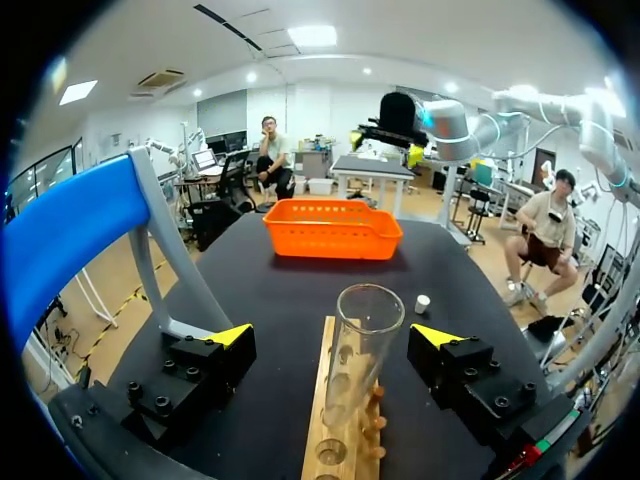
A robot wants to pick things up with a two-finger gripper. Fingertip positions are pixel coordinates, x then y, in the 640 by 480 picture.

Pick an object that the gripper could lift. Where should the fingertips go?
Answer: [[409, 304], [431, 312]]

